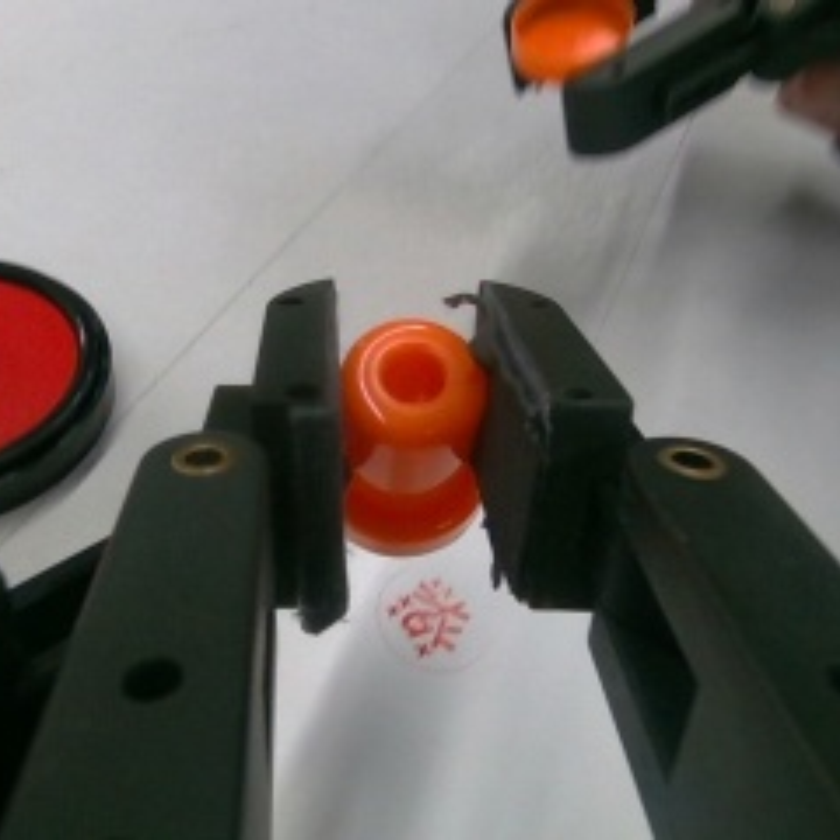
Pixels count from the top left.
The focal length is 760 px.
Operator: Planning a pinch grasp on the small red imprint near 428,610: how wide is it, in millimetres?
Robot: 13 mm
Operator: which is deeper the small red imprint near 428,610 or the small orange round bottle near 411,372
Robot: It's the small red imprint.
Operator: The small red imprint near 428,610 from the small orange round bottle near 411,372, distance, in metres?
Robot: They're about 0.070 m apart.
